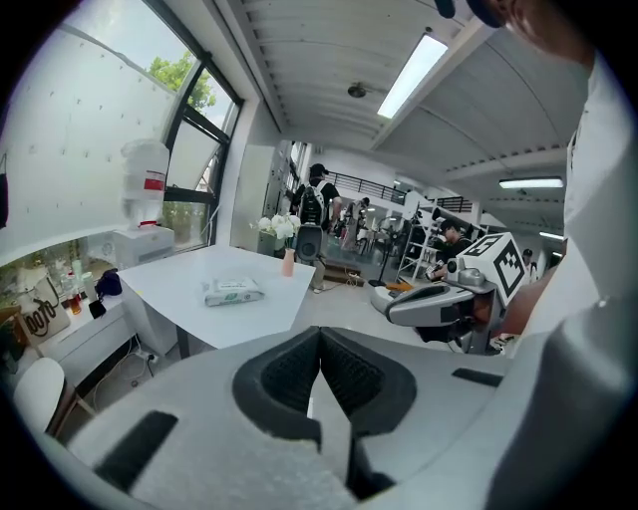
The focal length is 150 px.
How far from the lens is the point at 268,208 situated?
2.023 metres

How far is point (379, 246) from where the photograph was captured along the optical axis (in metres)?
3.759

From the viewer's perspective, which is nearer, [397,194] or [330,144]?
[330,144]

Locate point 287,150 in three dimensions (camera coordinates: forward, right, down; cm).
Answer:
(346.6, -81.8, -270.2)

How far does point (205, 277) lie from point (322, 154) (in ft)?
16.441

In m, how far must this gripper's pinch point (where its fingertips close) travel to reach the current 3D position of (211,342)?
0.333

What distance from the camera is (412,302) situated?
162 mm

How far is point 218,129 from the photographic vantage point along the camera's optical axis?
1.361m

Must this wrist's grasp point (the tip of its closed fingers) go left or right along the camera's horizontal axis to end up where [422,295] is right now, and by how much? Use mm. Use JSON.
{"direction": "right", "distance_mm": 144}

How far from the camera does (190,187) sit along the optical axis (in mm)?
1467

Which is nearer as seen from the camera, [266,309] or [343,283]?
[266,309]

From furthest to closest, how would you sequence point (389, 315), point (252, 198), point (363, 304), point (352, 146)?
1. point (352, 146)
2. point (363, 304)
3. point (252, 198)
4. point (389, 315)

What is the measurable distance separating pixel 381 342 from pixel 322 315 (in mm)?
1773

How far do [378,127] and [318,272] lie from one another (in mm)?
2795

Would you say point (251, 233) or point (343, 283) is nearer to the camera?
point (251, 233)

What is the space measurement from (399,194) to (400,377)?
531.0 cm

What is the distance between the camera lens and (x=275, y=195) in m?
2.189

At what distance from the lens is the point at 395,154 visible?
2.696m

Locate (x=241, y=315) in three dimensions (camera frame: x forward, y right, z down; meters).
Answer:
(0.391, -0.223, 0.179)

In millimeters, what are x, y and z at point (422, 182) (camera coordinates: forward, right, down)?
(4155, 3426, -2355)

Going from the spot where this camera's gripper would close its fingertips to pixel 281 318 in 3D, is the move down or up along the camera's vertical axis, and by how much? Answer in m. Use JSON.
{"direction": "down", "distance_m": 0.142}

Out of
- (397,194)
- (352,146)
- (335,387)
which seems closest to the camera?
(335,387)

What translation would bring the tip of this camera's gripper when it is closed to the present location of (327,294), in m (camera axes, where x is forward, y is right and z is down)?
(2.110, 0.123, 0.563)

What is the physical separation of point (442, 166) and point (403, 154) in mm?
1028

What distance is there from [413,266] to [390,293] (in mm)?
1588

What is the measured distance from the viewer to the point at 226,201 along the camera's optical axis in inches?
71.32

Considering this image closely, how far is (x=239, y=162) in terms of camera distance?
5.595 ft
